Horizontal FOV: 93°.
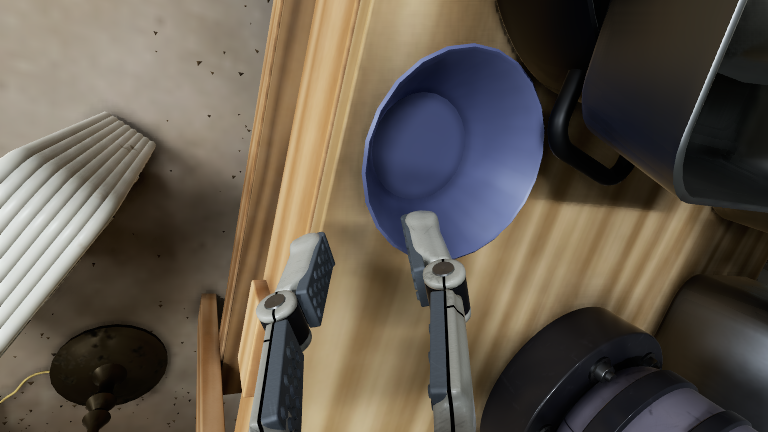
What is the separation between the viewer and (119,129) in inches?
30.46

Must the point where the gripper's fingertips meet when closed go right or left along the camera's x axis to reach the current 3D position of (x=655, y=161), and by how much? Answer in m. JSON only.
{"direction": "right", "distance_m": 0.097}

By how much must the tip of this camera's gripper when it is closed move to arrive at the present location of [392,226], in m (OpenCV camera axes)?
(0.011, -0.011, 0.064)

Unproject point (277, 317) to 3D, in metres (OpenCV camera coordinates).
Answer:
(-0.029, 0.028, 0.101)

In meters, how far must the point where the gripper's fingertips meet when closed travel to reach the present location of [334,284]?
0.109

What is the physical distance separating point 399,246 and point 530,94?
0.341ft

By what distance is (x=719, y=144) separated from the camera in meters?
0.229

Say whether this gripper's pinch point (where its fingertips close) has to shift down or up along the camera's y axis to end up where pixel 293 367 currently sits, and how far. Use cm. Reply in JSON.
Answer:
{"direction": "down", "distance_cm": 2.1}

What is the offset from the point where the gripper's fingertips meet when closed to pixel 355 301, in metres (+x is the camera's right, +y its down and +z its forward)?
(-0.013, 0.040, 0.114)

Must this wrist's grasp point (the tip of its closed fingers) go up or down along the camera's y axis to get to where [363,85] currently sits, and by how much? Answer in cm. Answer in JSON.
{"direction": "up", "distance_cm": 8.6}

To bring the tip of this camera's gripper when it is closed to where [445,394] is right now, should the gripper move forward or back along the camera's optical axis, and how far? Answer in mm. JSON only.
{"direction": "back", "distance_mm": 58}

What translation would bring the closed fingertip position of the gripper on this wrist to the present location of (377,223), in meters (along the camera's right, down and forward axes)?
(0.003, -0.013, 0.046)

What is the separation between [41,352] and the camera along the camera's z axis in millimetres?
951

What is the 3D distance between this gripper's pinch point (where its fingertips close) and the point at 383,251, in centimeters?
11.0

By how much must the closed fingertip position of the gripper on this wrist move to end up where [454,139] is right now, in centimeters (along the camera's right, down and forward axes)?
(5.0, -6.4, 10.0)

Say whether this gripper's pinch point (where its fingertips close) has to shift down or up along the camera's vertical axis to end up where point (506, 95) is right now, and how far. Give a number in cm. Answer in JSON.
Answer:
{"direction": "up", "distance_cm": 8.1}

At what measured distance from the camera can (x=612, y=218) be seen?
0.334 meters

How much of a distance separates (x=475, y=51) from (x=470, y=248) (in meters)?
0.103

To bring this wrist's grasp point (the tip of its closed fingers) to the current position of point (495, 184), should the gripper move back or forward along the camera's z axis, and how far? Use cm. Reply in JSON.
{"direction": "forward", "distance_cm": 9.4}

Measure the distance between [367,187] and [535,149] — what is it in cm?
10.4
